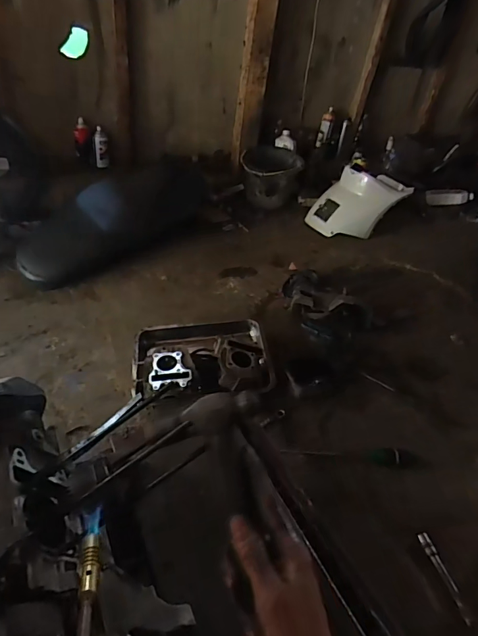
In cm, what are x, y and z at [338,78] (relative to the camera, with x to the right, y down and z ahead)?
(48.8, -117.2, 203.2)

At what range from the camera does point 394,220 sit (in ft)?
5.394

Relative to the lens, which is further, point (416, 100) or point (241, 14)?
point (416, 100)

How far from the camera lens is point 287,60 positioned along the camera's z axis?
1.881 m

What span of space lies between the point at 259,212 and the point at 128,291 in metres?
0.741

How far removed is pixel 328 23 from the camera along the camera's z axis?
185.7cm

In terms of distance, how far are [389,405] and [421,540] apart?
31.5cm

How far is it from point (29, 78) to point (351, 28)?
143.0 centimetres

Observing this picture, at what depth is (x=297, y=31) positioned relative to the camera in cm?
182.8

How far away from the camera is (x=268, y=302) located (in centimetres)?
135.1

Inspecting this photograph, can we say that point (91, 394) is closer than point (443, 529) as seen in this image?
No

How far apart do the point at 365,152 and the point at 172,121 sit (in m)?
1.094

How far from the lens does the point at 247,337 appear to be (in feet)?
3.821

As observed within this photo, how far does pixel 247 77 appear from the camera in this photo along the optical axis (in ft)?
5.870

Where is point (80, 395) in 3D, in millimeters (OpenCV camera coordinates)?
(-401, 196, 1045)

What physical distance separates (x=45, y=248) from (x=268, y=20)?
125.2cm

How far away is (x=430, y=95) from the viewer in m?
2.367

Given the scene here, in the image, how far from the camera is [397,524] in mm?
797

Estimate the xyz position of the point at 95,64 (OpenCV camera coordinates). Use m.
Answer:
(-0.553, -0.974, 1.593)

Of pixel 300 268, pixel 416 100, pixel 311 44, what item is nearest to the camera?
pixel 300 268

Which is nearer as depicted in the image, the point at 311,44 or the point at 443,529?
the point at 443,529

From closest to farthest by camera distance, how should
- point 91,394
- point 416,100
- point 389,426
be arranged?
point 389,426 < point 91,394 < point 416,100

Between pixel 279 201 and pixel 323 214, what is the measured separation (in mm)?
206
